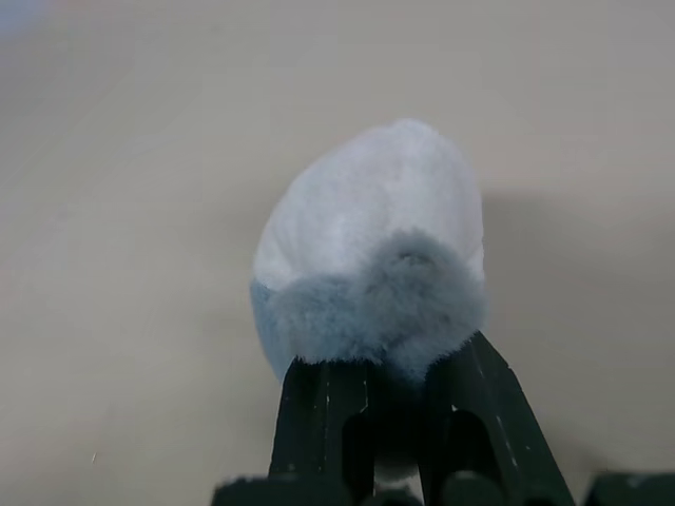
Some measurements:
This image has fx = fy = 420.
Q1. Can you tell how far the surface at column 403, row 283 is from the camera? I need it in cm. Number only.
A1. 6.3

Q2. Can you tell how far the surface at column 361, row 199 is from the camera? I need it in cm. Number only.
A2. 7.6

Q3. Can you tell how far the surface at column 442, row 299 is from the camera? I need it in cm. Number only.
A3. 6.3

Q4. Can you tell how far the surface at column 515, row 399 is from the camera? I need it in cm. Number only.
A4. 6.0

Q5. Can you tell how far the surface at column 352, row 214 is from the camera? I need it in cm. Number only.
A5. 7.3

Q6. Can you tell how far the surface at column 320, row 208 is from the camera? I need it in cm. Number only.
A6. 7.9

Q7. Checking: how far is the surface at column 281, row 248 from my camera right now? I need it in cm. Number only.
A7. 8.2

